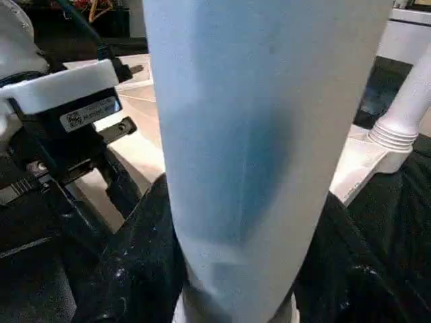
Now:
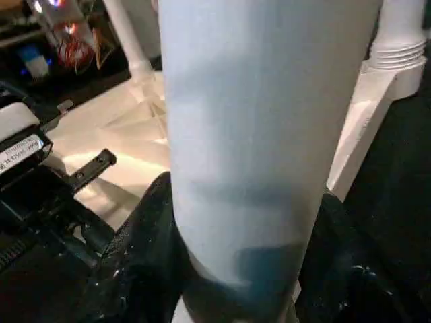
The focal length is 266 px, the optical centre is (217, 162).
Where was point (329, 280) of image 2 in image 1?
on the gripper
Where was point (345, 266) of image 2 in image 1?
on the gripper
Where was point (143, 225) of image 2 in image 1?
on the gripper
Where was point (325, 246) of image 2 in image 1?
on the gripper
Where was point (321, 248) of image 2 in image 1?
on the gripper
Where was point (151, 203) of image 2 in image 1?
on the gripper
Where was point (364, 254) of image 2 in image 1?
on the gripper
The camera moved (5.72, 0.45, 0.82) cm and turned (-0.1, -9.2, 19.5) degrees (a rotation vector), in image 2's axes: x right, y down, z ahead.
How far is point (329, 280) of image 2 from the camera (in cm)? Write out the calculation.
Same point in image 1: it moves with the camera, so can't triangulate
Depth ≈ 6.8 cm
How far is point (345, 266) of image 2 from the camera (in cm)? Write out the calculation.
Same point in image 1: it moves with the camera, so can't triangulate
Depth ≈ 6.2 cm
